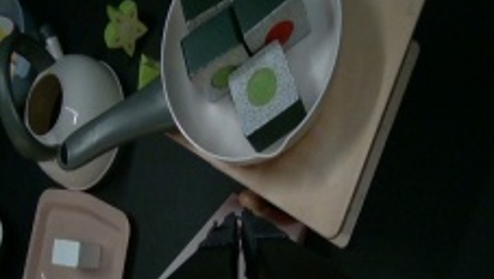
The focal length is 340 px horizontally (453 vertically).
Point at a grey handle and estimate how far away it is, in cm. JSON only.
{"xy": [144, 112], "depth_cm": 23.6}
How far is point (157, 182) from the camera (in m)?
0.40
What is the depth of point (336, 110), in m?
0.22
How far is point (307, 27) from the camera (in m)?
0.22
